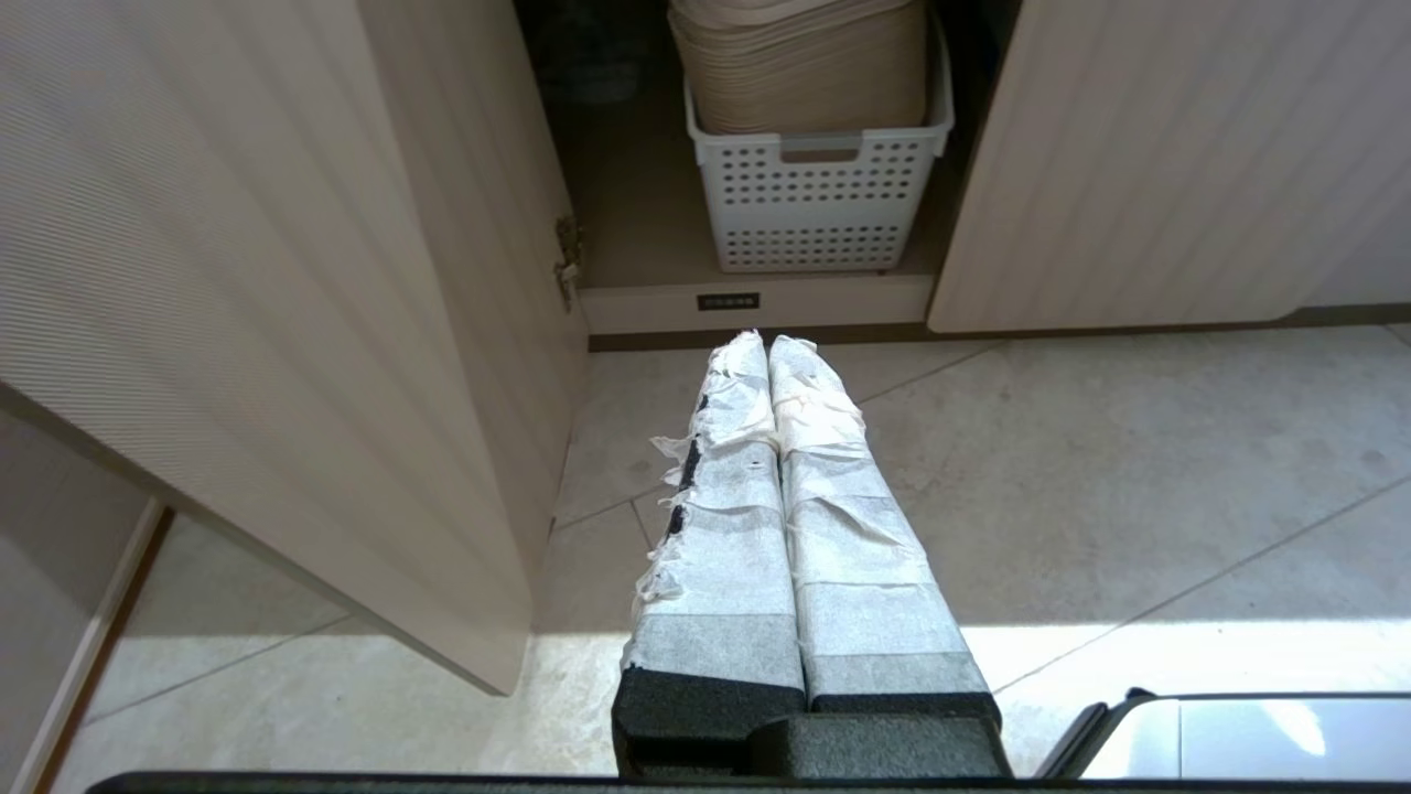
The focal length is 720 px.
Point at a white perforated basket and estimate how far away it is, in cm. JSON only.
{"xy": [810, 194], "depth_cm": 73.8}
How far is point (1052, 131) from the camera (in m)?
0.59
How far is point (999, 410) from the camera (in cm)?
81.6
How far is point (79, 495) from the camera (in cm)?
70.8
